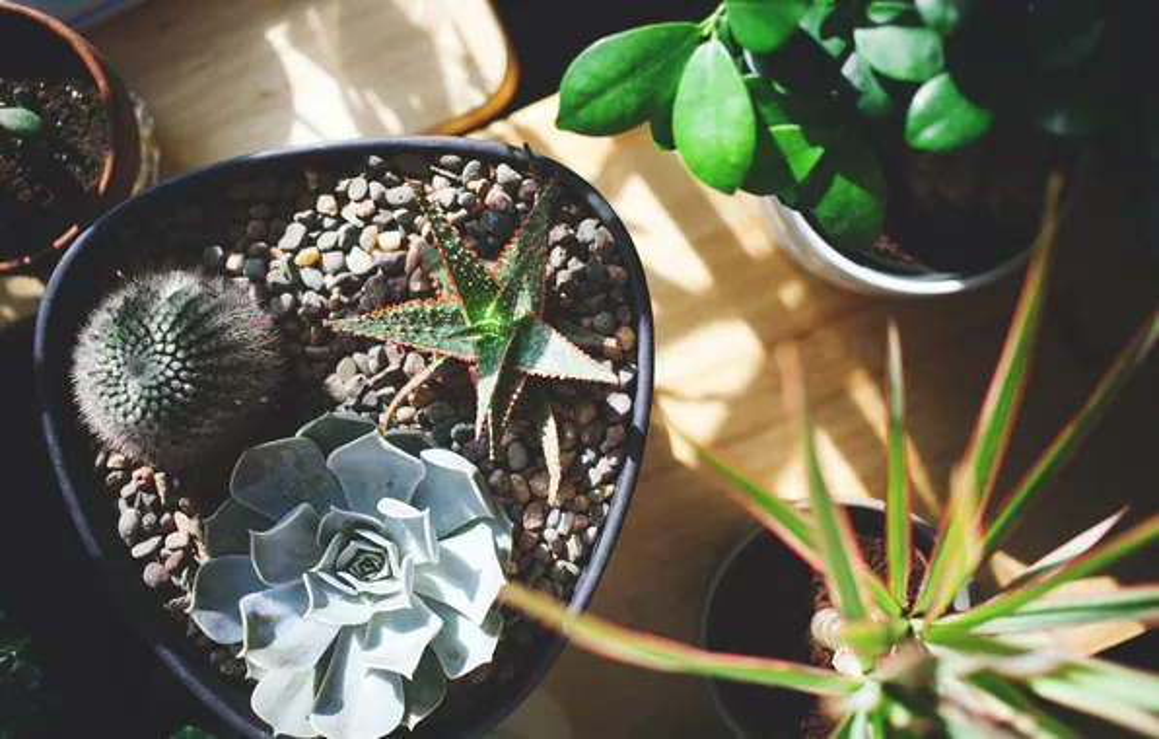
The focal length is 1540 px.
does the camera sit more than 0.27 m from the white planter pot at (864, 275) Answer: Yes
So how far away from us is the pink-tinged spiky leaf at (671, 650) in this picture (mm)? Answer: 501 mm, roughly.
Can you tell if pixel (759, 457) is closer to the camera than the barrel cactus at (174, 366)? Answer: No
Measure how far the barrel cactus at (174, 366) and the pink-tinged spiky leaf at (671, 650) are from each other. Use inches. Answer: roughly 9.1 in
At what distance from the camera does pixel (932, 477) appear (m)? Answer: Its depth is about 0.724 m.
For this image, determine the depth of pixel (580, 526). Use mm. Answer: About 652 mm.
